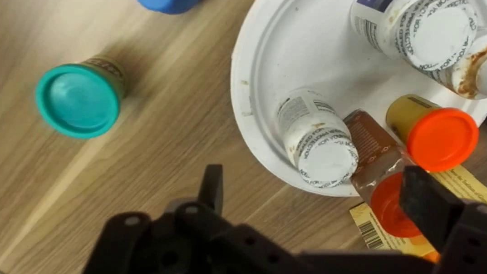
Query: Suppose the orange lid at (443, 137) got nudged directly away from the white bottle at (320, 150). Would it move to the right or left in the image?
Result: right
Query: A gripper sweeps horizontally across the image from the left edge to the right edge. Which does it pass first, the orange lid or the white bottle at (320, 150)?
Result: the white bottle
